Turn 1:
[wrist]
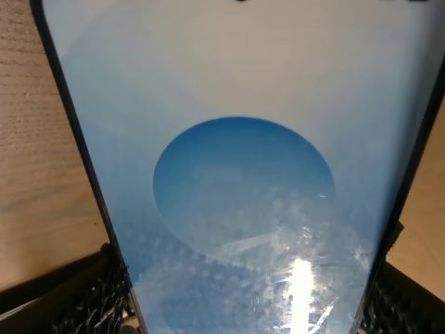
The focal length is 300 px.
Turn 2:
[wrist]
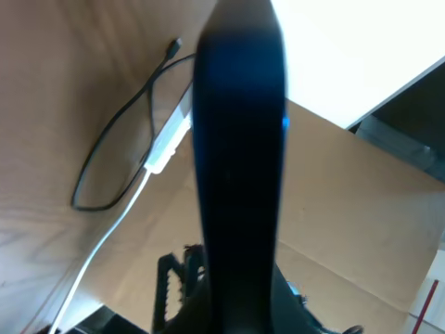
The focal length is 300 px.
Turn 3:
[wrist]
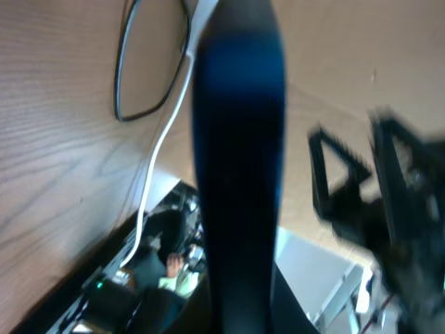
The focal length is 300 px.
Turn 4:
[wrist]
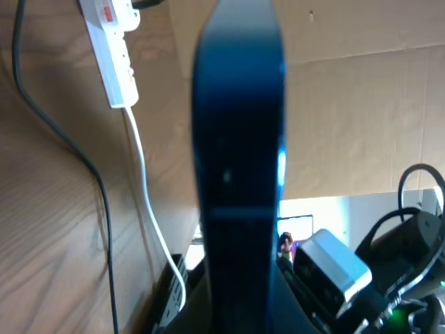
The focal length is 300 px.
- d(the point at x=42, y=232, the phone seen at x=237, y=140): 0.322 m
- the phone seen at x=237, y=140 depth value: 0.046 m
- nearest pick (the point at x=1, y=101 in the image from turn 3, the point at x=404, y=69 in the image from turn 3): The point at x=1, y=101 in the image from turn 3
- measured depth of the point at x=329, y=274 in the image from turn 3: 3.534 m
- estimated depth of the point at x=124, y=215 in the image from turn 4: 0.469 m
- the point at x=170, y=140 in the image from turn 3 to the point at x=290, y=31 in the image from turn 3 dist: 0.462 m
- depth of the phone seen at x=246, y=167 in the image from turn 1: 0.069 m
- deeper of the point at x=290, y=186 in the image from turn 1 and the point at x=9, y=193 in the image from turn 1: The point at x=9, y=193 in the image from turn 1
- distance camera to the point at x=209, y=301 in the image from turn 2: 0.064 m
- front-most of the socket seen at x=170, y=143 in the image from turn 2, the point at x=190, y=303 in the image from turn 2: The point at x=190, y=303 in the image from turn 2
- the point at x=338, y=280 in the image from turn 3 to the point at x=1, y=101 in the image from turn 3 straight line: 3.973 m
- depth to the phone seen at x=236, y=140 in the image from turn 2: 0.045 m
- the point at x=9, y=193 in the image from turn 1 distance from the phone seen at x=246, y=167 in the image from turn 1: 0.154 m
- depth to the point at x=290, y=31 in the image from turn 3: 0.793 m
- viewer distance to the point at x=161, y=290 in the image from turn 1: 0.090 m
